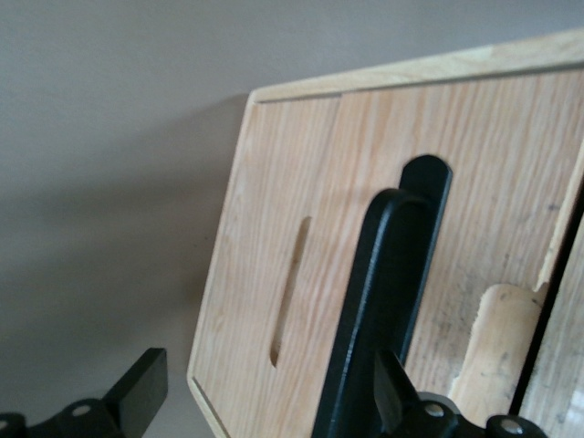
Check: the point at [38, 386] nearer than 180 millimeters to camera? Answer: no
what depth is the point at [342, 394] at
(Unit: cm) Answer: 17.4
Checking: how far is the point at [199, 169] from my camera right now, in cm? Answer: 37.8
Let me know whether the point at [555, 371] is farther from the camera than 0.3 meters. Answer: no
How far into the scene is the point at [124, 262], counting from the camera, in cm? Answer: 35.4
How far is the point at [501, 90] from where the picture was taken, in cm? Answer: 16.0
